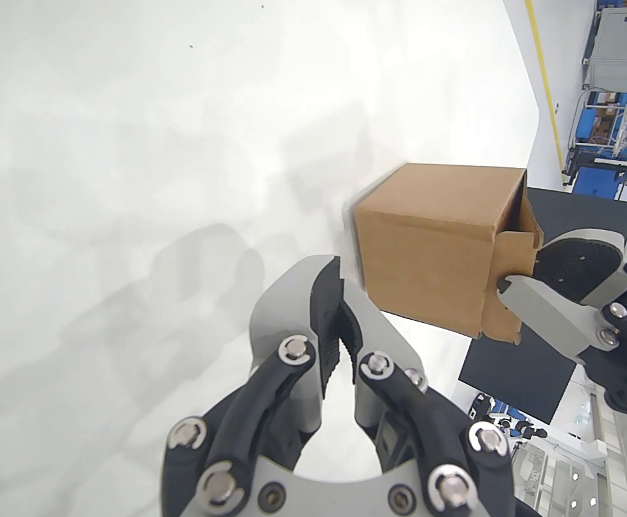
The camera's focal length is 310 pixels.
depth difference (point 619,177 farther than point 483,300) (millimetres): 4813
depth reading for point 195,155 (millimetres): 123
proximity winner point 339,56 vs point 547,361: point 339,56
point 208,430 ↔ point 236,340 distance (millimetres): 92
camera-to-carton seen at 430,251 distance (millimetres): 171
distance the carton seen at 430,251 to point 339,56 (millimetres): 113
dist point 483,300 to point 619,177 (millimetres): 7406
